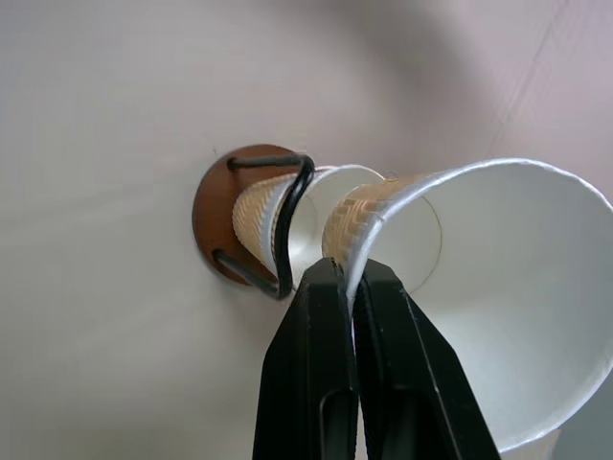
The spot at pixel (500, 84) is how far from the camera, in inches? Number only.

15.9

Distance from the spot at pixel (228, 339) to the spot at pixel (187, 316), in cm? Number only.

3.9

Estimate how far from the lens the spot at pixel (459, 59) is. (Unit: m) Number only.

0.367

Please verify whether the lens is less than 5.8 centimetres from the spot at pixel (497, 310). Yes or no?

no

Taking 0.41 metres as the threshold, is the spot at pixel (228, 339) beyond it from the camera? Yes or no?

no

